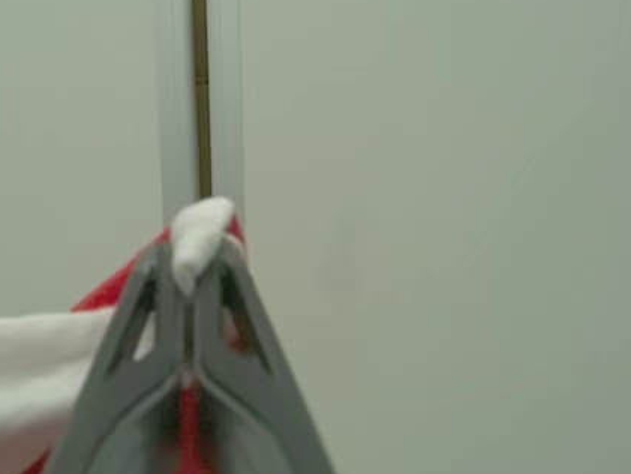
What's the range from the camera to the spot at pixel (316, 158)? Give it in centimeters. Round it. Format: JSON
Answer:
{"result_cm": 71}
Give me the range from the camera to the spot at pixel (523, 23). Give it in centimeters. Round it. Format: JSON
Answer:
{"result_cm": 70}
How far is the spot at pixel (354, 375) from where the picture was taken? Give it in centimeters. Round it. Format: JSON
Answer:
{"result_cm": 71}
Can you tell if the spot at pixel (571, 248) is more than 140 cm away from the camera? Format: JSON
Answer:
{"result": false}
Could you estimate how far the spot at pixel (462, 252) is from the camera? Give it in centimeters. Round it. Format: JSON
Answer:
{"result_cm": 70}
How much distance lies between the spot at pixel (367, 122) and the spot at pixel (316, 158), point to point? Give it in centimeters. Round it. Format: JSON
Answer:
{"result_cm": 6}
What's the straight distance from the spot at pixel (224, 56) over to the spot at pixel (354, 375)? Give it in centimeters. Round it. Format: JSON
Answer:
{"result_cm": 33}
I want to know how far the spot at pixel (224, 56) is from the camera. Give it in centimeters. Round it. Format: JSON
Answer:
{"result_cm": 71}
